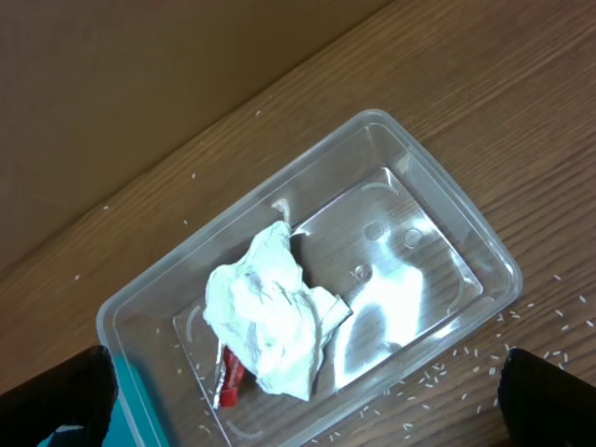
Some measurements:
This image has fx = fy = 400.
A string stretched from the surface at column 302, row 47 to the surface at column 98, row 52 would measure 0.217 m.
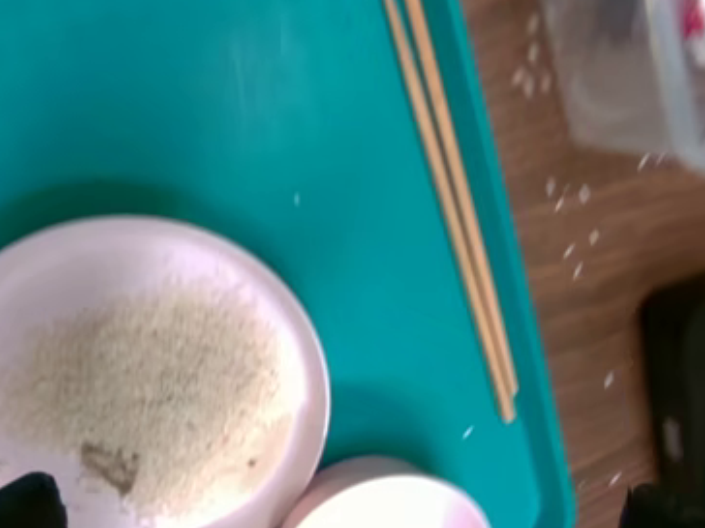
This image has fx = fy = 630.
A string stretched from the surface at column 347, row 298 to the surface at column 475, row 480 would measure 0.141 m.
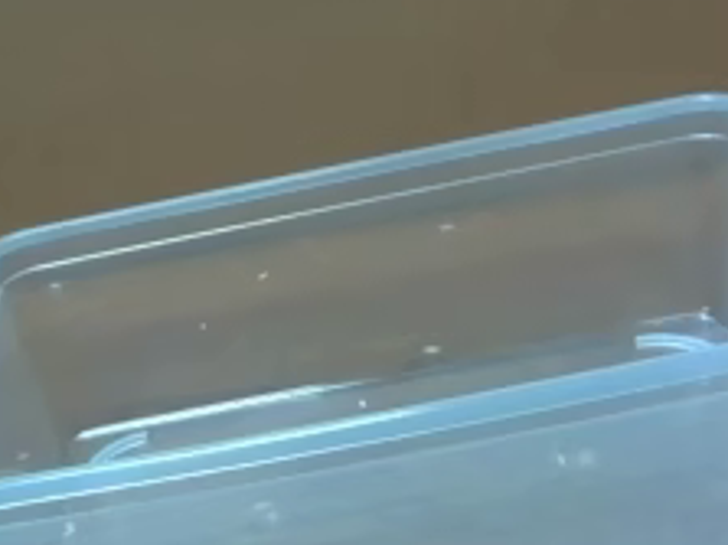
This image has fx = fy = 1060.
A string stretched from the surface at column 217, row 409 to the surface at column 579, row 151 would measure 0.189 m.
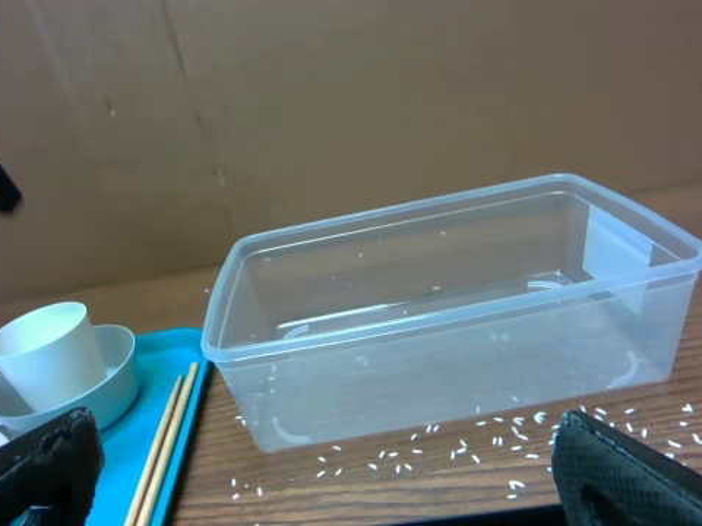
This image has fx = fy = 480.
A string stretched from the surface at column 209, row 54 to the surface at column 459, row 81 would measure 0.288 m.
